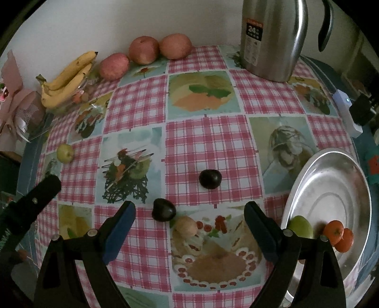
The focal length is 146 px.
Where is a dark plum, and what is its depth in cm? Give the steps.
Location: (163, 209)
Edges: (152, 208), (176, 212)
Size in pixels = √((176 - 152)² + (212 - 208)²) = 24 px
True size ≈ 2.7 cm
Distance = focal length × true size / size in pixels = 146 × 2.7 / 24 = 16.4 cm
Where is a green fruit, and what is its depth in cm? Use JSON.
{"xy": [301, 227], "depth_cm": 11.6}
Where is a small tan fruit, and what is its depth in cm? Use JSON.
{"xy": [186, 226], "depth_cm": 14.6}
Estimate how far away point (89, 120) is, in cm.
24.9
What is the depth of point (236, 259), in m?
0.14
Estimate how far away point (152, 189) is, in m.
0.18
